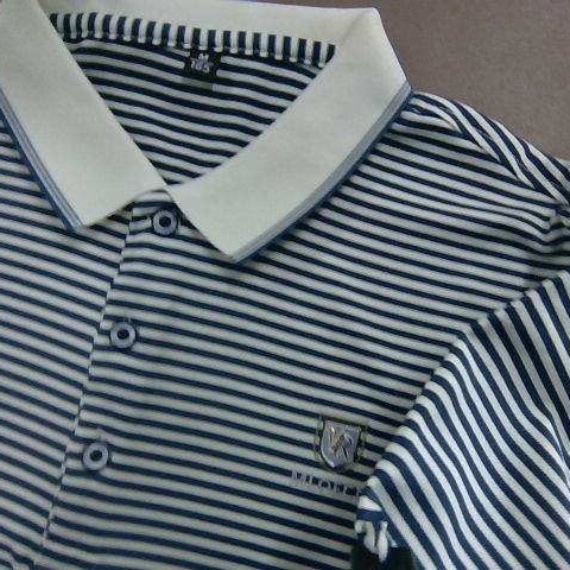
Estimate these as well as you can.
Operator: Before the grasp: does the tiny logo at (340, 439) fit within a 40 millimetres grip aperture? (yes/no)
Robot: yes
